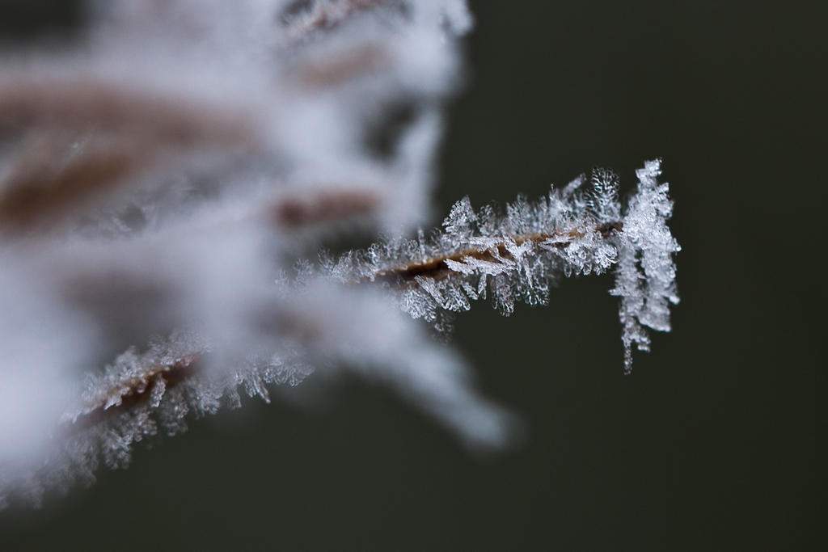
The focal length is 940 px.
Operator: Along the viewing direction, how far away is the thin brown branch at (x=443, y=268)? (in centimeters)
Robot: 5.3 cm
